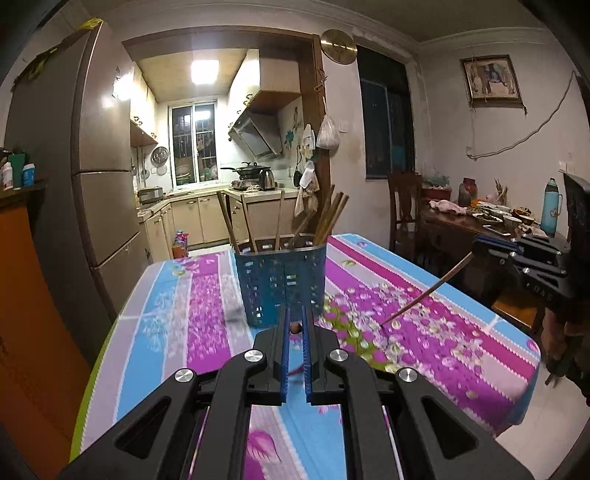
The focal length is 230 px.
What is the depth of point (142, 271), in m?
1.036
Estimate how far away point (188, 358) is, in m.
0.305
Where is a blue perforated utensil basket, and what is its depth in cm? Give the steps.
Pixel: (273, 279)
Edge pixels: (240, 287), (324, 272)
Apparent size = √((324 - 240)² + (287 - 272)²) = 85 px
Physical size ≈ 14.1 cm
Distance from the camera = focal length · physical size / apparent size = 230 · 14.1 / 85 = 38.2 cm
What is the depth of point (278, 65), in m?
1.398
